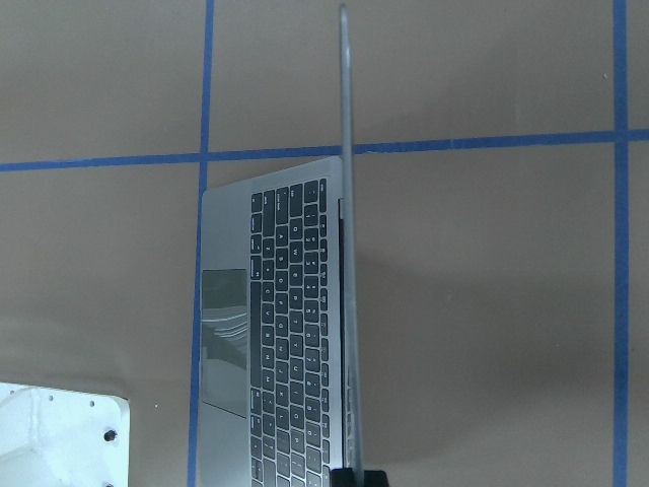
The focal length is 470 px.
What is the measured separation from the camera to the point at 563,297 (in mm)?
398

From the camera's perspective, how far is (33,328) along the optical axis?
575mm

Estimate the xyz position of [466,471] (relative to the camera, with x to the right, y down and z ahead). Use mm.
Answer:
(125, 198, 413)

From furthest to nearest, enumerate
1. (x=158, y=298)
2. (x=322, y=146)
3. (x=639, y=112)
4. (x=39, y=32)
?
(x=39, y=32)
(x=158, y=298)
(x=322, y=146)
(x=639, y=112)

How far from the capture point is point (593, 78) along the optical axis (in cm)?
40.1

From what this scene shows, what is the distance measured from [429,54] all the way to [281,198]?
0.643 feet

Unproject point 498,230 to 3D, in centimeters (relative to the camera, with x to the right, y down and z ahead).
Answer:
(15.4, -1.3, 41.7)

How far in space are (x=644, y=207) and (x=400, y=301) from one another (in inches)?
8.51

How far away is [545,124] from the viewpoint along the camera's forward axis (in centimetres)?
41.1

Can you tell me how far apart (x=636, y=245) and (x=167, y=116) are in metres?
0.480

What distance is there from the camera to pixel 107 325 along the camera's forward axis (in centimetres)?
54.2

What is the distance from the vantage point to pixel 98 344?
1.787 feet

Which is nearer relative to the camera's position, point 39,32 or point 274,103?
point 274,103

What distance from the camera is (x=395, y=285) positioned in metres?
0.442

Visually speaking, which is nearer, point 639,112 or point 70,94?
point 639,112

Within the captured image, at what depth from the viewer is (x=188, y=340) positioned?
1.670ft

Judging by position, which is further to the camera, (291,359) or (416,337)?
(416,337)

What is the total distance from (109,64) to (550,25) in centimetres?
48.1

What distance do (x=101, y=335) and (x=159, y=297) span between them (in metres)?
0.090

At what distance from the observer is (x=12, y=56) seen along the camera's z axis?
1.996 ft

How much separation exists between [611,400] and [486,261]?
0.149m

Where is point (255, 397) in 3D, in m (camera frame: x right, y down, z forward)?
(-0.065, 0.141, 0.438)

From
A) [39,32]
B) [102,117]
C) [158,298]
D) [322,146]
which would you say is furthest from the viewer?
[39,32]
